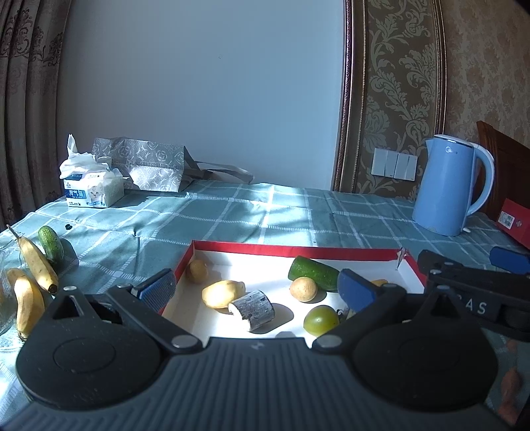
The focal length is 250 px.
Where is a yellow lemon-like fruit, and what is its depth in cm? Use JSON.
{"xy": [220, 293], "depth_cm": 23.8}
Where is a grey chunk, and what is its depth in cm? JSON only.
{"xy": [253, 309], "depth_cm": 21.8}
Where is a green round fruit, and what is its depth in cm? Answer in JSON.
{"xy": [320, 320], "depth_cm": 21.3}
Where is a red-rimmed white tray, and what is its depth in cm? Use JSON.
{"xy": [232, 247], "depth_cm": 33.4}
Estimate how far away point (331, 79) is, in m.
0.674
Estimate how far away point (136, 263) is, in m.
0.318
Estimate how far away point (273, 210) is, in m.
0.549
